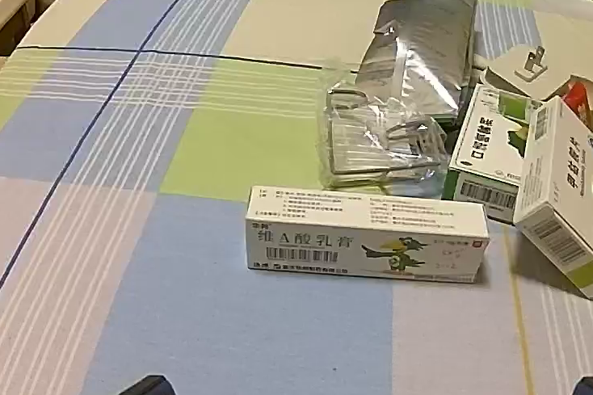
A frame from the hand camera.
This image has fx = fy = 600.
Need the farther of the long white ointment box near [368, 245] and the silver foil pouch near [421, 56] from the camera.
That would be the silver foil pouch.
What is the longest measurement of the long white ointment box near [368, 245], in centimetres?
It measures roughly 12.5cm.
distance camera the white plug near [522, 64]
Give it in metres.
It's about 0.452m away.
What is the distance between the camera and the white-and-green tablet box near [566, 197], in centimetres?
Estimated at 31.6cm.
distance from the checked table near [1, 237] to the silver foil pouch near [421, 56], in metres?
Best guess: 0.310m.
